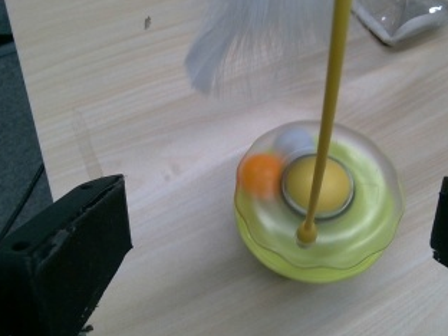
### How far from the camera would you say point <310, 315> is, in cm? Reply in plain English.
From the viewpoint of this photo, point <310, 315> is 18.2 cm away.

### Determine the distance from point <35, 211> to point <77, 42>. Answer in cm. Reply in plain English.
Measured point to point, point <35, 211> and point <77, 42> are 76.6 cm apart.

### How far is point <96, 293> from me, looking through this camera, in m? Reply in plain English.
The z-distance from the camera to point <96, 293> is 0.077 m.

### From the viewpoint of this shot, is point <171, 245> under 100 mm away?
no

